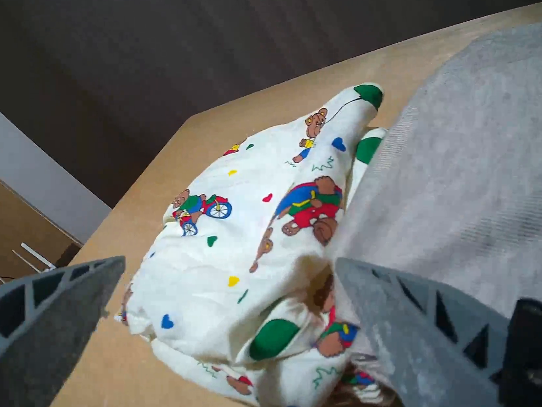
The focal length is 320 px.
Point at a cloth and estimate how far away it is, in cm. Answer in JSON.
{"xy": [264, 294], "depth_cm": 14.1}
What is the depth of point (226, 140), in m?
0.471
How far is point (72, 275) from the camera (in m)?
0.085
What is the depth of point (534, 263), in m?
0.091
